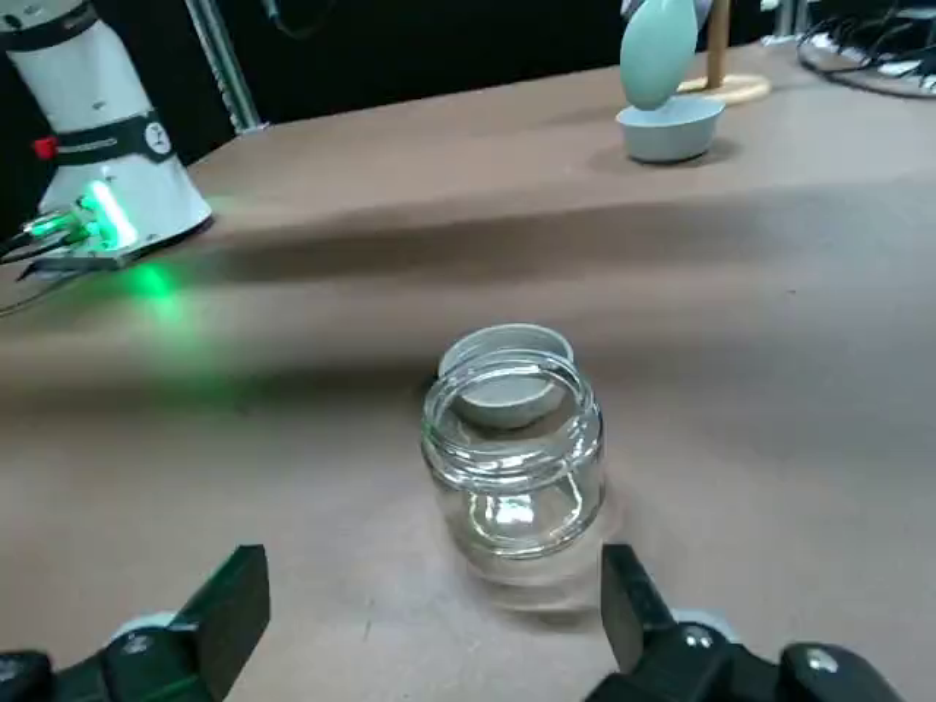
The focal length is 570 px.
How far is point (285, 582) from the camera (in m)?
0.28
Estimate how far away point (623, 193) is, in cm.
59.9
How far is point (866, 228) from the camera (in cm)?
45.1
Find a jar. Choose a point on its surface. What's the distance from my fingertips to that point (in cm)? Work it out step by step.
Where the fingertips would meet: pixel (438, 551), depth ≈ 15.6 cm
Jar: pixel (521, 490), depth ≈ 23.6 cm
Ahead = object depth − fingertip depth = 23.6 − 15.6 = 8.0 cm
Right of the fingertips ≈ 3.0 cm
Down from the fingertips ≈ 0.3 cm
Total distance = √(ahead² + right² + down²) = √(8.0² + 3.0² + 0.3²) = 8.5 cm
